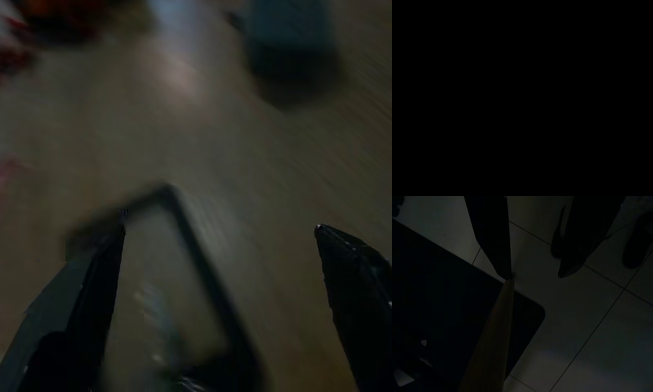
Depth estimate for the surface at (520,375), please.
I'd say 76.3 centimeters.
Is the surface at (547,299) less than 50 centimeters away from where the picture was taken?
No.
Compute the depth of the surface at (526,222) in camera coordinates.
The surface at (526,222) sits about 65.4 centimeters away.
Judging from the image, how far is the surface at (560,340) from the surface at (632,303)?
Roughly 33.0 centimeters in a straight line.
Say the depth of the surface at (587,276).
It's about 65.2 centimeters away.
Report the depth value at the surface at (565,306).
I'd say 68.5 centimeters.
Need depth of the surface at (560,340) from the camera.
71.2 centimeters from the camera.
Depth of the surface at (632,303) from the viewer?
Its depth is about 64.4 centimeters.
